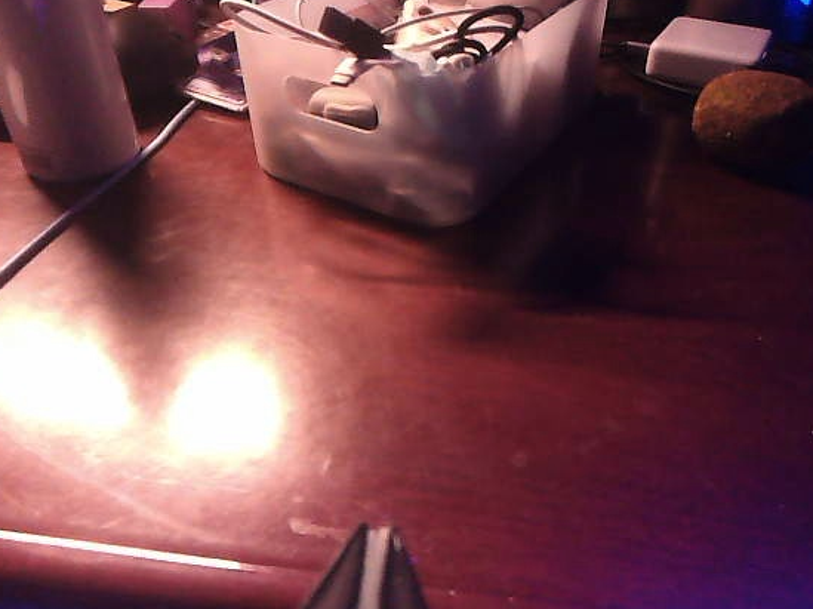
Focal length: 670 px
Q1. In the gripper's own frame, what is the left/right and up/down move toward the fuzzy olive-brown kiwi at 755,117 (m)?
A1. Move the gripper 0.181m right and 0.030m down.

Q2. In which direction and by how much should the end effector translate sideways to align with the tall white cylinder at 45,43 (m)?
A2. Close to 0.196m left.

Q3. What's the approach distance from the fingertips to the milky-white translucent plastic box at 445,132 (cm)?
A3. I'd say 25.0cm.

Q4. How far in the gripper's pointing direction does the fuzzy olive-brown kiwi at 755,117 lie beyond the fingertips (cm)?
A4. Close to 30.6cm.

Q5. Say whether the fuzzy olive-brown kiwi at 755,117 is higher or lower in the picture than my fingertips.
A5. The fuzzy olive-brown kiwi at 755,117 is higher in the picture.

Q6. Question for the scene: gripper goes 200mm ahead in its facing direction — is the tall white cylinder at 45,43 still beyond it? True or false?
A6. true

